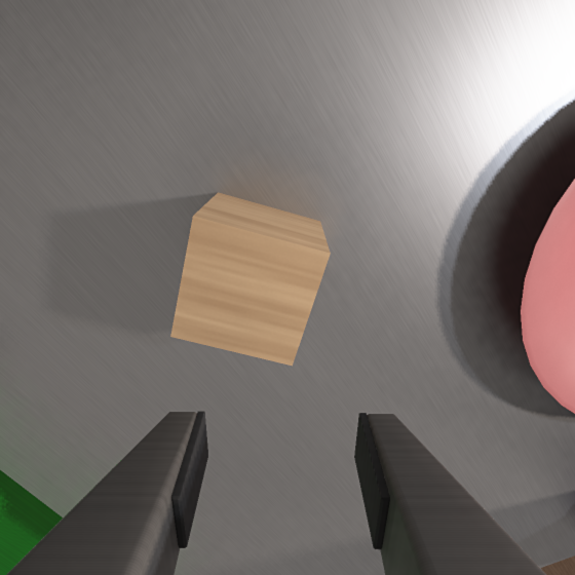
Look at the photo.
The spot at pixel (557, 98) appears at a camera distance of 17.1cm.
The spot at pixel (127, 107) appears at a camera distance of 17.4cm.
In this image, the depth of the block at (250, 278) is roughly 14.9cm.
